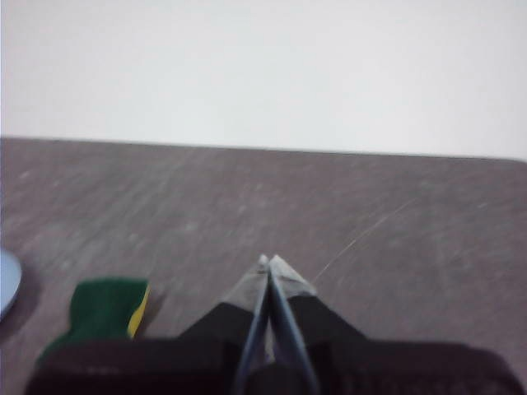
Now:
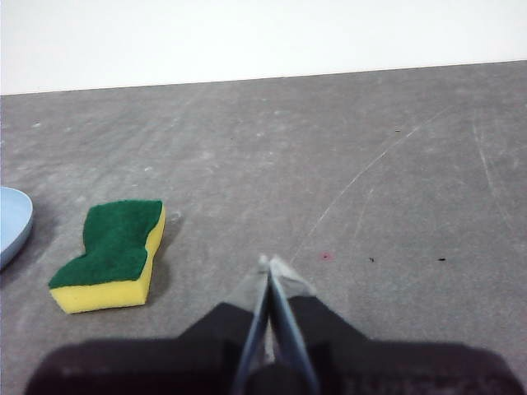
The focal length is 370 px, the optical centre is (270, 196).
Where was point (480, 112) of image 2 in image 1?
[439, 207]
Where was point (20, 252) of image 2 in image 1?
[2, 318]
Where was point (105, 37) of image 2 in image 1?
[102, 96]
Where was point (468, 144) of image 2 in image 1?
[427, 240]
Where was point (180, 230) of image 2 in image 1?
[162, 306]
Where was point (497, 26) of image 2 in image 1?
[458, 127]
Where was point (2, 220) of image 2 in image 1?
out of view
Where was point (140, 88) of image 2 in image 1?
[129, 145]
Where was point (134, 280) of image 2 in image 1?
hidden
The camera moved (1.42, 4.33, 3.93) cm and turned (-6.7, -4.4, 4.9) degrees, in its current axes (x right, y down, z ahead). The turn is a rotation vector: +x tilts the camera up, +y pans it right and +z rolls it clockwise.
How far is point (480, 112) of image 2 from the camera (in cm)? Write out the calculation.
In image 1: (439, 207)
Lens distortion: small
Without the rotation = (439, 207) rotated by (6.7, 4.4, -4.9) degrees = (474, 147)
Parallax in y = 147 - 112 = 35 px
Pixels from centre = 147 - 196 = -49 px
Depth = (focal length * move down - pixels from centre * move ahead) / parallax = (370 * 4.33 - (-49) * 3.93) / 35 = (1602.1 - (-192.57)) / 35 = 1794.67 / 35 = 51.3 cm
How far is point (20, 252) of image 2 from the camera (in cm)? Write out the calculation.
In image 1: (2, 318)
Lens distortion: small
Without the rotation = (2, 318) rotated by (6.7, 4.4, -4.9) degrees = (59, 286)
Parallax in x = 59 - 20 = 39 px
Pixels from centre = 59 - 270 = -211 px
Depth = (focal length * move right - pixels from centre * move ahead) / parallax = (370 * 1.42 - (-211) * 3.93) / 39 = (525.4 - (-829.23)) / 39 = 1354.63 / 39 = 34.7 cm
